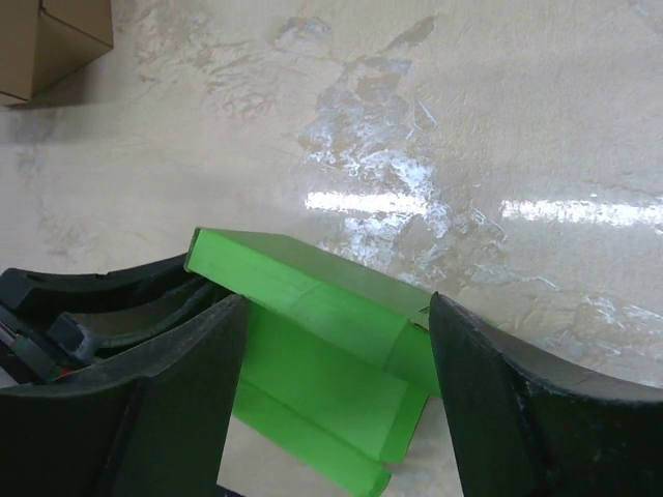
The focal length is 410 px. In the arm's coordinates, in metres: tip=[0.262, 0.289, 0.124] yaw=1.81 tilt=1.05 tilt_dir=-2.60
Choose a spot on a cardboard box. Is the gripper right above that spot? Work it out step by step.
Cardboard box: pixel (49, 36)
Where the gripper would land: (367, 302)
Gap right in the image ≈ -0.303 m
Gap up in the image ≈ 0.226 m
Image right, in the arm's axes = (cos(yaw), sin(yaw)) = (cos(1.81), sin(1.81)) = (-0.237, 0.972)
Image up, in the arm's axes = (-sin(yaw), cos(yaw)) = (-0.972, -0.237)
Move = gap right * image right + gap up * image up = -0.303 * (-0.237, 0.972) + 0.226 * (-0.972, -0.237) = (-0.148, -0.348) m
Goal = tip + move = (0.262, 0.289) + (-0.148, -0.348) = (0.114, -0.059) m
Distance to move = sqrt((-0.148)^2 + (-0.348)^2) = 0.378 m
Lined up (within 0.02 m)? 0.378 >= 0.02, so no
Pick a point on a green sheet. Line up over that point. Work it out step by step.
Green sheet: pixel (339, 330)
Where the gripper would land: (367, 302)
Gap right in the image ≈ -0.012 m
Gap up in the image ≈ -0.012 m
Image right, in the arm's axes = (cos(yaw), sin(yaw)) = (cos(1.81), sin(1.81)) = (-0.237, 0.972)
Image up, in the arm's axes = (-sin(yaw), cos(yaw)) = (-0.972, -0.237)
Move = gap right * image right + gap up * image up = -0.012 * (-0.237, 0.972) + (-0.012) * (-0.972, -0.237) = (0.015, -0.009) m
Goal = tip + move = (0.262, 0.289) + (0.015, -0.009) = (0.277, 0.280) m
Distance to move = sqrt(0.015^2 + (-0.009)^2) = 0.017 m
Lined up to begin with (within 0.02 m)? 0.017 < 0.02, so yes
